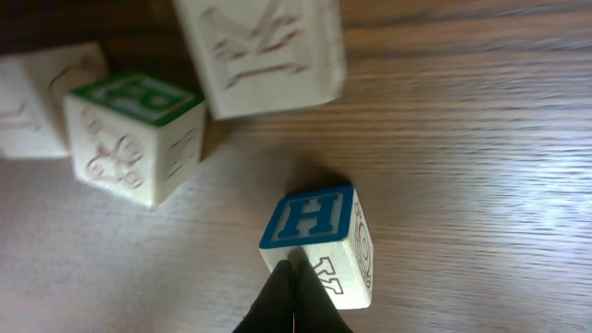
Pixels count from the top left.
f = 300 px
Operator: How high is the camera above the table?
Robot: 9.6 cm
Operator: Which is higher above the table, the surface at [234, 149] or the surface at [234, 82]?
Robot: the surface at [234, 82]
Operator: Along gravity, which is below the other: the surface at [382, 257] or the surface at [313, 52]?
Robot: the surface at [382, 257]
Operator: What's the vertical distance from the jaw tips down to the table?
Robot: 3.3 cm
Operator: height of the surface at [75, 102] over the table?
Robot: 3.1 cm
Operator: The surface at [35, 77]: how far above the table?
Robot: 2.9 cm
